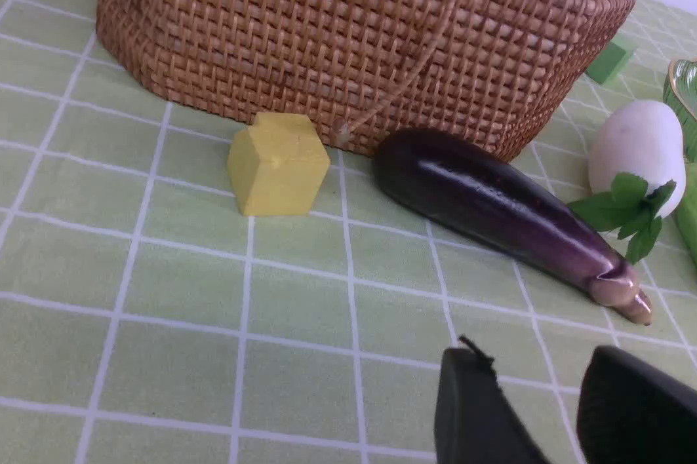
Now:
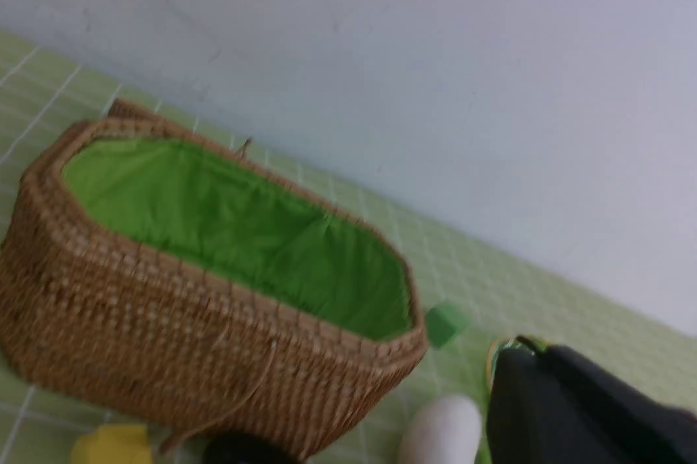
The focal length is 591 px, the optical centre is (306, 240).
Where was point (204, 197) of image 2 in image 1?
out of view
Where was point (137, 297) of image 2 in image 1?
out of view
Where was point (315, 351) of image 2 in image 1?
out of view
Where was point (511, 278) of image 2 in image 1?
[660, 28]
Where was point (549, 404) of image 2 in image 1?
on the gripper
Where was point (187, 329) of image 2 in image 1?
out of view
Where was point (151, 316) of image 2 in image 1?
out of view
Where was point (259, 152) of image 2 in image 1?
out of view
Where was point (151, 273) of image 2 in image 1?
out of view
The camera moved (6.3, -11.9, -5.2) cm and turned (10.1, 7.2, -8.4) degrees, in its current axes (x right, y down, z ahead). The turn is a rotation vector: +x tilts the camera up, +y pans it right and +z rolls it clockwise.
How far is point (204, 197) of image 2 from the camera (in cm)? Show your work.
Same point in image 1: out of view, so can't triangulate
Depth by eye ≈ 45.8 cm
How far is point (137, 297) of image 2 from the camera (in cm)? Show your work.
Same point in image 1: out of view, so can't triangulate
Depth by eye ≈ 32.2 cm
